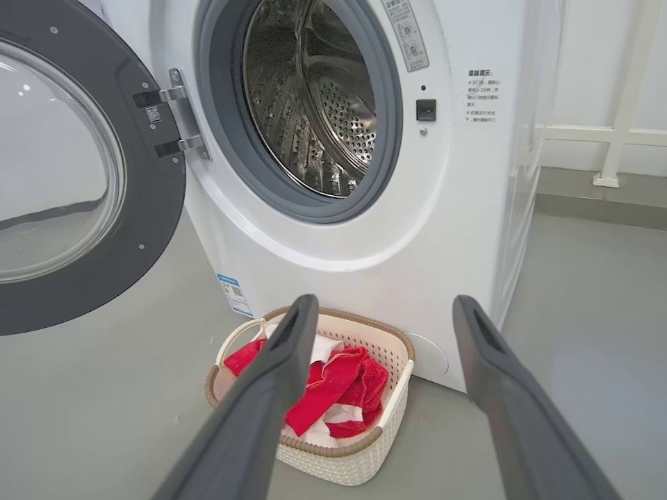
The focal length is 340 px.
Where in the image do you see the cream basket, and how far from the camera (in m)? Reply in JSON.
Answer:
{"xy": [347, 464], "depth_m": 0.404}

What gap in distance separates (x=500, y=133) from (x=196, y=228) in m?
0.601

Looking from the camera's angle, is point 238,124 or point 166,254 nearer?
point 238,124

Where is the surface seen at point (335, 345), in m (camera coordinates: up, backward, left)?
(-0.158, -0.552, -0.003)

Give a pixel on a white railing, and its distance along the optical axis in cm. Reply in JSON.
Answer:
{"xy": [659, 139], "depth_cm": 91.3}

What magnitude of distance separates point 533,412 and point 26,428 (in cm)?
95.9

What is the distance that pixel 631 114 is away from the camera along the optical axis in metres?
0.908

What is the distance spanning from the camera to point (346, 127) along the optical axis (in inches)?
33.24

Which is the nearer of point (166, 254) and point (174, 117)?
point (174, 117)

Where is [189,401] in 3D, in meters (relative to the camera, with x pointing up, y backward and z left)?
(-0.298, -0.679, 0.284)

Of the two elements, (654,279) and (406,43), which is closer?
(406,43)

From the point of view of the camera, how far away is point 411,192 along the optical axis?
430mm

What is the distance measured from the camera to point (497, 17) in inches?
11.21

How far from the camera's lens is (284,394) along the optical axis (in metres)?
0.079

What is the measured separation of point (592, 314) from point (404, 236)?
0.536 m

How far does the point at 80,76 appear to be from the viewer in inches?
19.08

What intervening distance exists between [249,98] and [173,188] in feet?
0.652

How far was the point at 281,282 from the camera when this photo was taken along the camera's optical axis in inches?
26.33

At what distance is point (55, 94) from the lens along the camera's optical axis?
18.50 inches

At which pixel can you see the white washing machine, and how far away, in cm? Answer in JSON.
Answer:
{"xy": [458, 230], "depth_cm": 39.9}
